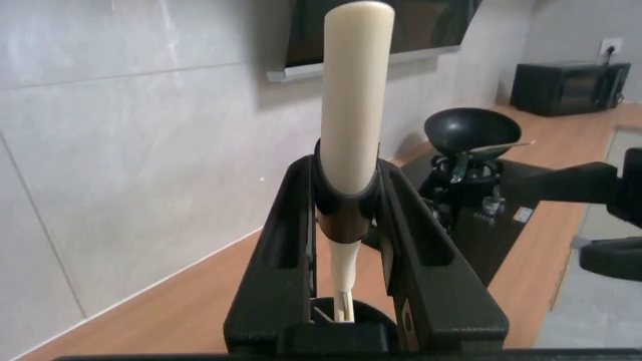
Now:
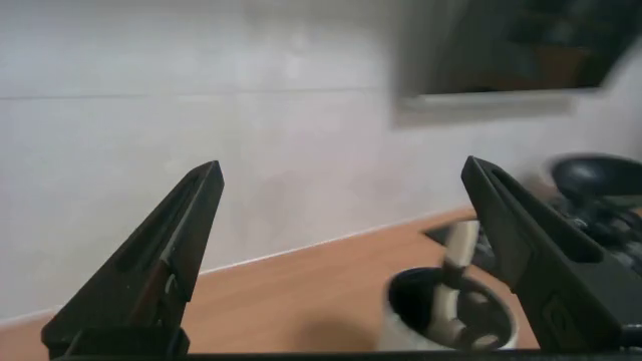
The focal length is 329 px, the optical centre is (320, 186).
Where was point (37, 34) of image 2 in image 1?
out of view
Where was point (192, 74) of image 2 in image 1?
out of view
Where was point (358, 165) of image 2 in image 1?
[225, 160]
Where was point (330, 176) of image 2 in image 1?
[191, 180]
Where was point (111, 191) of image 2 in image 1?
out of view
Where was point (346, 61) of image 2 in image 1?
[178, 31]
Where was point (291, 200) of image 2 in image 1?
[142, 219]
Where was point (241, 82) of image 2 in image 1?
[3, 73]
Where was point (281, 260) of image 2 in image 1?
[144, 298]
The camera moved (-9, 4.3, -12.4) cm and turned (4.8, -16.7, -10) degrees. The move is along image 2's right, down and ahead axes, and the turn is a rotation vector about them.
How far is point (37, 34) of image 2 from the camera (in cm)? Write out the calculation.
Same point in image 1: out of view, so can't triangulate
Estimated depth ~ 50.6 cm
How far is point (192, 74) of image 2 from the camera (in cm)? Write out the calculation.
Same point in image 1: out of view, so can't triangulate
Estimated depth ~ 62.7 cm
